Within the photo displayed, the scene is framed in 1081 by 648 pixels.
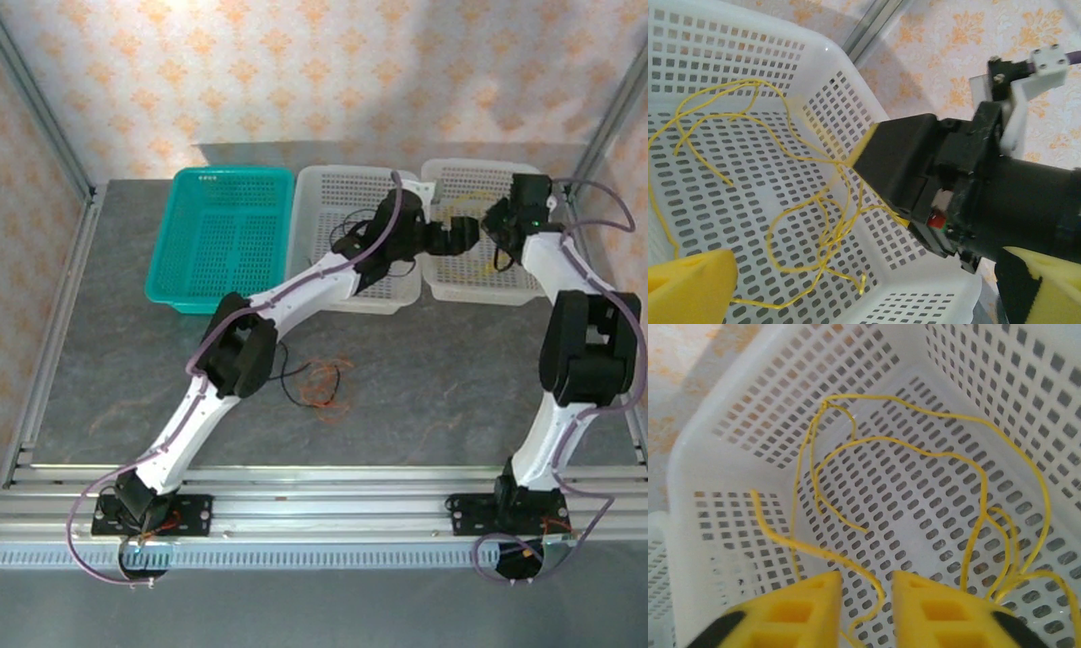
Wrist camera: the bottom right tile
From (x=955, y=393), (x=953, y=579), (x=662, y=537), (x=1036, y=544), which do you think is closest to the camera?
(x=1036, y=544)

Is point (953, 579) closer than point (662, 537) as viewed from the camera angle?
Yes

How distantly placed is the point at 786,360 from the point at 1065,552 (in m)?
0.237

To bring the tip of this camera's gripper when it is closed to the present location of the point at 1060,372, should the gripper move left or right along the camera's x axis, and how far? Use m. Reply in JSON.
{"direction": "right", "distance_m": 0.083}

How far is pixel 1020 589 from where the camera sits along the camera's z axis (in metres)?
0.170

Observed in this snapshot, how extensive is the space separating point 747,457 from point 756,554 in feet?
0.313

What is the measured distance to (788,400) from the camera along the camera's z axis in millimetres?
231

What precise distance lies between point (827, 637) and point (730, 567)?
162 millimetres

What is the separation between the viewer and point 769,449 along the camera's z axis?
261mm

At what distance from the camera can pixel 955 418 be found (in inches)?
8.43

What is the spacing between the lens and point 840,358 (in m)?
0.220

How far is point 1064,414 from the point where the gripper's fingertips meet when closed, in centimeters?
11.9

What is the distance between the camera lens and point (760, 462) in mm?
266

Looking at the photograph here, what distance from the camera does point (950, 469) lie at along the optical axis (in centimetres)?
20.7

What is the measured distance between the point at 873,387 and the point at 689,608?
0.226 m

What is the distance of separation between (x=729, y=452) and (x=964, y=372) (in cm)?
21.2

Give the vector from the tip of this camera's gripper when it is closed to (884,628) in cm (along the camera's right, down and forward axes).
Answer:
(1.3, 7.9, 11.5)

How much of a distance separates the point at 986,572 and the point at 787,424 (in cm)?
20.8

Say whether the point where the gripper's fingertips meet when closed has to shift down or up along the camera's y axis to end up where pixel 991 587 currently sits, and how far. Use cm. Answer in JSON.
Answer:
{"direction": "down", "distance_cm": 3.5}

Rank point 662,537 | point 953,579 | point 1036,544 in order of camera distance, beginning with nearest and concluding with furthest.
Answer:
point 1036,544, point 953,579, point 662,537

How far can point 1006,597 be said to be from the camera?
173mm

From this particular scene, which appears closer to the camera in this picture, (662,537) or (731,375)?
(731,375)

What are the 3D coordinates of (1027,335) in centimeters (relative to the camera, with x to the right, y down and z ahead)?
(7.1, -6.6, 11.7)

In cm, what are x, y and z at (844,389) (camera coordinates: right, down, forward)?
(-2.1, -8.6, 24.2)

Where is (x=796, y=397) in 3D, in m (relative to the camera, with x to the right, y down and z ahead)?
(-0.062, -0.076, 0.232)

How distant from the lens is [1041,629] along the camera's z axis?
0.161 metres

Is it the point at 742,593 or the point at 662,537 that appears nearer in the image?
the point at 742,593
